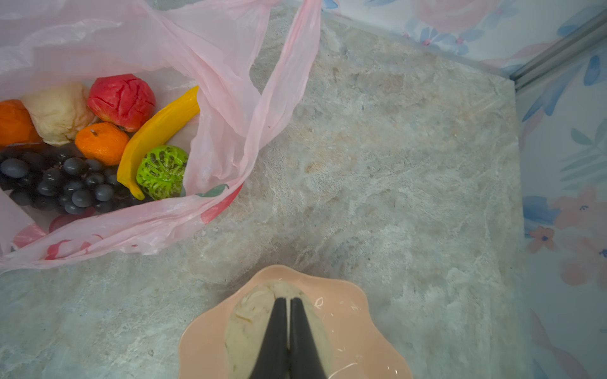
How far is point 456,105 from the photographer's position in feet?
1.311

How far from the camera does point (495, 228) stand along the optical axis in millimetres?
352

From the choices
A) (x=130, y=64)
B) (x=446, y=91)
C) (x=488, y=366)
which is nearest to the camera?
(x=130, y=64)

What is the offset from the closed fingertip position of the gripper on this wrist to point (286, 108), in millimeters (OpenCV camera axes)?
(1, -125, 114)

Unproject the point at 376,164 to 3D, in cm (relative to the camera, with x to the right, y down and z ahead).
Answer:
(14.6, -3.9, 34.9)

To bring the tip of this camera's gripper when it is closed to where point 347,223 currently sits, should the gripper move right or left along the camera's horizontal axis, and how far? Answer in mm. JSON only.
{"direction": "right", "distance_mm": 92}

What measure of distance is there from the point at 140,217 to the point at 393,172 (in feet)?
1.147

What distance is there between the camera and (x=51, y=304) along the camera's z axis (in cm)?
25.1

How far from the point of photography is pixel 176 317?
26.5cm

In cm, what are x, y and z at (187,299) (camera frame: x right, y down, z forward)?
(-12.5, 13.1, 27.1)

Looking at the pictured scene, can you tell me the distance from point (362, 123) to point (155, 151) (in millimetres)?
309

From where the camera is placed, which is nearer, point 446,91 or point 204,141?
point 204,141

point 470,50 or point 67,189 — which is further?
point 470,50

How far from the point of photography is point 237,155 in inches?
8.84

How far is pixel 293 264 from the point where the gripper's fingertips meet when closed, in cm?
20.9

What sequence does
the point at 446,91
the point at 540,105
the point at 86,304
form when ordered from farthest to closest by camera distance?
the point at 540,105, the point at 446,91, the point at 86,304

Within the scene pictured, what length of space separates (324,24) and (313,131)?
0.695 ft

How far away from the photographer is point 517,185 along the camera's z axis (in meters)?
0.377

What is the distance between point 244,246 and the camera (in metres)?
0.294

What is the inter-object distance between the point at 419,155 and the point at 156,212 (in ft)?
1.288

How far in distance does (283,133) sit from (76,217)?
0.283 m

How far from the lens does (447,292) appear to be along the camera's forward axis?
31.7 centimetres

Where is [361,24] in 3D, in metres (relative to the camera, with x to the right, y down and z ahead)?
(0.150, -0.312, 0.427)

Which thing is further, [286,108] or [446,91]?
[446,91]

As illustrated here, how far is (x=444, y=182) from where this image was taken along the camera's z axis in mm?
359

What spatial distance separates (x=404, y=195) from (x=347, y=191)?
0.097 meters

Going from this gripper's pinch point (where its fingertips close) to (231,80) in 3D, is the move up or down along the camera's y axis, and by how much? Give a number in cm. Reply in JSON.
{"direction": "up", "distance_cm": 14.7}
